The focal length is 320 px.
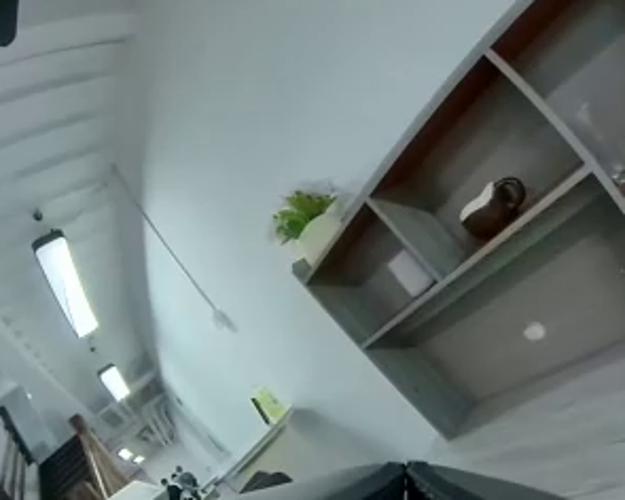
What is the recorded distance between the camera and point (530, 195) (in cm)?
48.6

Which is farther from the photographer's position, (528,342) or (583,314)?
(528,342)

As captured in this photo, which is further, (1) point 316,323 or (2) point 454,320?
(1) point 316,323

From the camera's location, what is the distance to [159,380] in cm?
471.4

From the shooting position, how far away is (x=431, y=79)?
1.874 ft

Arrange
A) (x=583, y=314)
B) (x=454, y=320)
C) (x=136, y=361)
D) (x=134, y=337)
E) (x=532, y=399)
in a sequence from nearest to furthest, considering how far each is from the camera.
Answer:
(x=583, y=314) < (x=532, y=399) < (x=454, y=320) < (x=134, y=337) < (x=136, y=361)

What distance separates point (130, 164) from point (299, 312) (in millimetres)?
1437

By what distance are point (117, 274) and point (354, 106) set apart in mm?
2949

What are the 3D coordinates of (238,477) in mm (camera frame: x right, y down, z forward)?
(-336, 843, 1078)

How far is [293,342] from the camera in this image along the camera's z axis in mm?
1335

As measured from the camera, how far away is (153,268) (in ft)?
7.54

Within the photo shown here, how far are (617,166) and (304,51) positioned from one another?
72.2 cm

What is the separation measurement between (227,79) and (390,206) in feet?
2.43

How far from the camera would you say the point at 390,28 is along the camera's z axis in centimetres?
59.3

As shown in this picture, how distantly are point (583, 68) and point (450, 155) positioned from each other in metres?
0.28

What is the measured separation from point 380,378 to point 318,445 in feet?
3.24

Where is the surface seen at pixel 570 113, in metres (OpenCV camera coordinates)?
(0.389, -0.243, 0.396)

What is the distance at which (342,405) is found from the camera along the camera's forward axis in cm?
130.7

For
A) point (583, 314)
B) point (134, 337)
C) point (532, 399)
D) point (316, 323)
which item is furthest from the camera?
point (134, 337)

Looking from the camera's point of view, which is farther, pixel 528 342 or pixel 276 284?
pixel 276 284

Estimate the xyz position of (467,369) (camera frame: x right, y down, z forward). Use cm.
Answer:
(38.5, 30.4, 70.9)

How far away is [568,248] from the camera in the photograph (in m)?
0.46

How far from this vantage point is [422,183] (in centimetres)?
64.1
